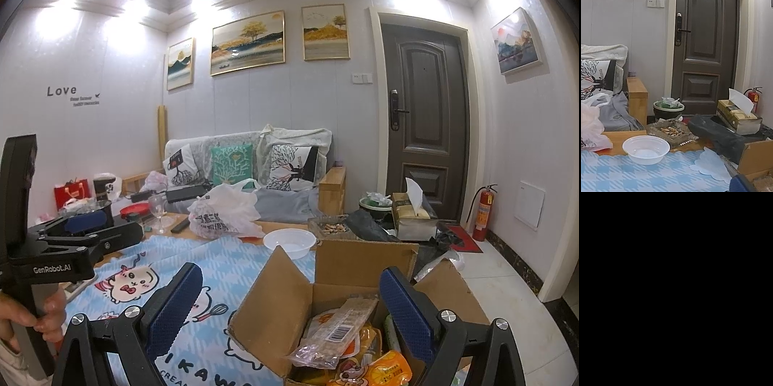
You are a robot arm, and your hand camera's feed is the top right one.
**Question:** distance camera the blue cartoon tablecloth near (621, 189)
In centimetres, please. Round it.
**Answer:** I'd estimate 42 centimetres.

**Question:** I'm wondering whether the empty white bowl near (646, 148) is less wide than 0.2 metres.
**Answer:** Yes

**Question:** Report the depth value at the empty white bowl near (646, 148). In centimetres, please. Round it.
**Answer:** About 60 centimetres from the camera.

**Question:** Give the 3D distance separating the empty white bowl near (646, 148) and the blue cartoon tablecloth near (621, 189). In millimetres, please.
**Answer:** Just about 196 millimetres.

